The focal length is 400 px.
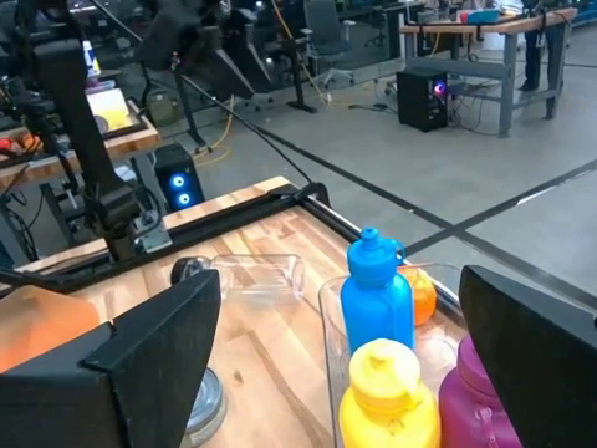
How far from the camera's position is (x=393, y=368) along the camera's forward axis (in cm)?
28.4

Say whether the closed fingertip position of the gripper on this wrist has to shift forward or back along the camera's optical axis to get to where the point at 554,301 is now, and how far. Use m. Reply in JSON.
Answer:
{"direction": "back", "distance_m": 0.028}

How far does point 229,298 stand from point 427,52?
11.699 feet

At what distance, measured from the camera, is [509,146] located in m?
3.130

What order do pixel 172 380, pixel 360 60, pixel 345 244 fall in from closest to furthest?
pixel 172 380 → pixel 345 244 → pixel 360 60

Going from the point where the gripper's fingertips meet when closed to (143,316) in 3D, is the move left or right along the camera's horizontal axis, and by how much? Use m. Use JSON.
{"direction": "left", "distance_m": 0.043}

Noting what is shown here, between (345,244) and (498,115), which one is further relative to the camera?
(498,115)

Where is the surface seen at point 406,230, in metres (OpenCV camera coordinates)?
(0.631, 0.040, 2.370)

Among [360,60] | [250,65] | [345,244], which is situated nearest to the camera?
[250,65]

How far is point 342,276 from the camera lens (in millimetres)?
653

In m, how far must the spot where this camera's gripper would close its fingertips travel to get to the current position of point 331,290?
0.528

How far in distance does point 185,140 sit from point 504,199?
3.027m

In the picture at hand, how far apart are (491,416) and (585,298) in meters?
1.778

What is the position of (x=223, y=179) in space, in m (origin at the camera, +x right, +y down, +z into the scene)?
(-0.594, -0.349, 3.245)

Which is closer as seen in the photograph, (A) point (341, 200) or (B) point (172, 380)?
(B) point (172, 380)

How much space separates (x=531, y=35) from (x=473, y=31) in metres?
0.489

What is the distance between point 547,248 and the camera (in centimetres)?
202.8

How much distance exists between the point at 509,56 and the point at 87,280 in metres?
2.991

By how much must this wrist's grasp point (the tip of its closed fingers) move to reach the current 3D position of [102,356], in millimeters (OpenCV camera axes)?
(-44, 2, -45)

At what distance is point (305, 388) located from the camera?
1.585 feet

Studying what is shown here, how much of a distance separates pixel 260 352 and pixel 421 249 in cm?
179.6

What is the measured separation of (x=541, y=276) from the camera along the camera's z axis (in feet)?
6.061

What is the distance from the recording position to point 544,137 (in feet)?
10.356

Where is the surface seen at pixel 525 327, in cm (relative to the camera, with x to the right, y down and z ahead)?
(4.5, 2.1, 7.8)

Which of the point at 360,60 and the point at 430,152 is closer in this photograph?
the point at 430,152

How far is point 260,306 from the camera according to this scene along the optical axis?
62.5 cm

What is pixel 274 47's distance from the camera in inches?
151.18
